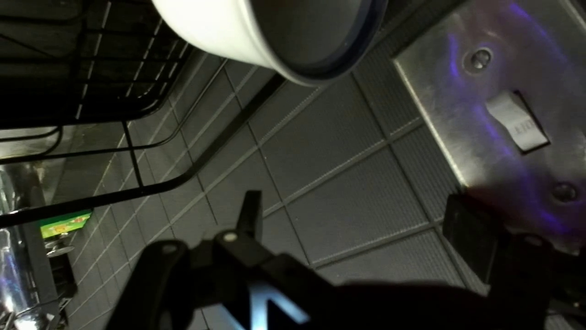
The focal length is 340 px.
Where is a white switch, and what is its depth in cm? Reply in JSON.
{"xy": [517, 121], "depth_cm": 13.0}
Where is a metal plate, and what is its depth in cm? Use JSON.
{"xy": [462, 109], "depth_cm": 14.7}
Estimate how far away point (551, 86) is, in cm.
12.5
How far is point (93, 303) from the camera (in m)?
0.775
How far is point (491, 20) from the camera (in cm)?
13.5
